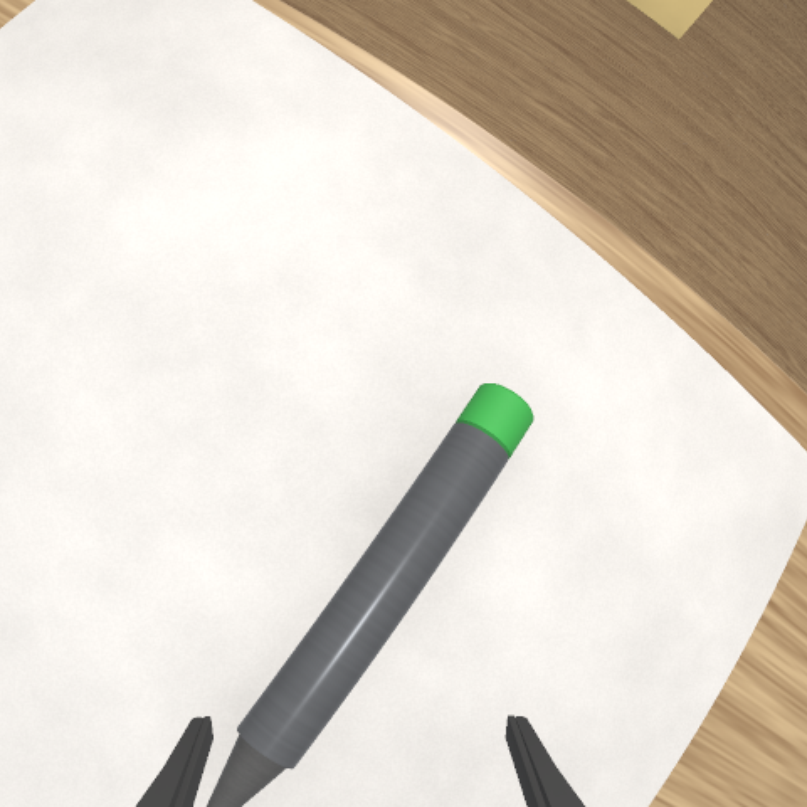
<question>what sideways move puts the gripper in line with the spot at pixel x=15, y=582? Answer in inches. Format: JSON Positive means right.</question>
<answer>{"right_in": -3.5}</answer>
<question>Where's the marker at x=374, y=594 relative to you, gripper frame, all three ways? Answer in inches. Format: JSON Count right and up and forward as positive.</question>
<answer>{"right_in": 0.1, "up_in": 0.3, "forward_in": 1.7}</answer>
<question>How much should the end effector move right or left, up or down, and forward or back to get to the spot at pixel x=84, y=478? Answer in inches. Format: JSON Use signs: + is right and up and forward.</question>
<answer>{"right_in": -2.8, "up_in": 1.3, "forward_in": 2.3}</answer>
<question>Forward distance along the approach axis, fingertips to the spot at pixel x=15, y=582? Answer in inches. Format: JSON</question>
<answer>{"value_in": 1.8}</answer>
